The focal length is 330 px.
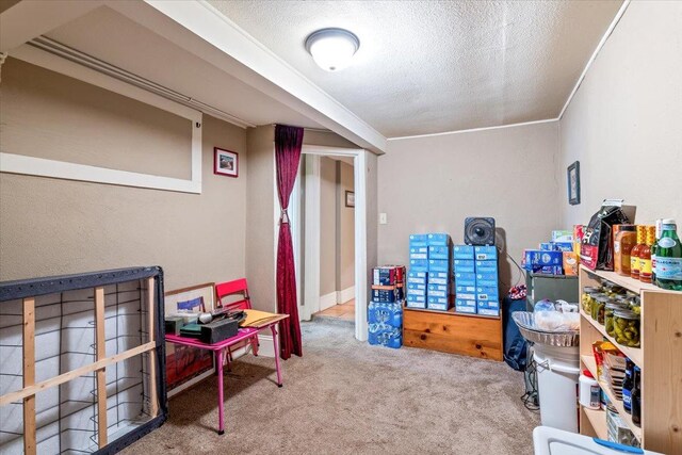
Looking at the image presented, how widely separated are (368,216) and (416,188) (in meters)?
0.64

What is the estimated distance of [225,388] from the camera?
2508 millimetres

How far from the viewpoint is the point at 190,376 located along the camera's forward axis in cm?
259

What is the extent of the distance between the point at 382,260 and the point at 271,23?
2.78 meters

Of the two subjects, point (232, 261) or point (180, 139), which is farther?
point (232, 261)

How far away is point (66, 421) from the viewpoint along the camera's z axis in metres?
1.82

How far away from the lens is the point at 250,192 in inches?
128

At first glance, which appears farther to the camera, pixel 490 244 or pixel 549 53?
pixel 490 244

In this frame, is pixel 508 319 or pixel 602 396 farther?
pixel 508 319

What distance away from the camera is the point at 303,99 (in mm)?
2285

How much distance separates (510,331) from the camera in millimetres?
2982

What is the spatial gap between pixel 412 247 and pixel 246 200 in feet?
5.69

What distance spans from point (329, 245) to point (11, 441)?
367 centimetres

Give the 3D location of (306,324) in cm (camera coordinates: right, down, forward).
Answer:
(-44, 123, 423)

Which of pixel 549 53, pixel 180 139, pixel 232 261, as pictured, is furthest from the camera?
pixel 232 261

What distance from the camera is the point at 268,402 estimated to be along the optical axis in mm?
2316

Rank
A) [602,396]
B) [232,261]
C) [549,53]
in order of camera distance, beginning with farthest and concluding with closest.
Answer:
[232,261] > [549,53] > [602,396]

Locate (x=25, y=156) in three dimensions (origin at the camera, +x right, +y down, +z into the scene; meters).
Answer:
(-1.63, -0.37, 1.73)

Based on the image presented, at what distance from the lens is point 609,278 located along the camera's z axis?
1278 mm

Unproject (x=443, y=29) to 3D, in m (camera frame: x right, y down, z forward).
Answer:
(0.54, -1.03, 1.74)

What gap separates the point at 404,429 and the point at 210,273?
6.26 feet

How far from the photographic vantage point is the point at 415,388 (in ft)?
8.21

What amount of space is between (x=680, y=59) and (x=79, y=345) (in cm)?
297
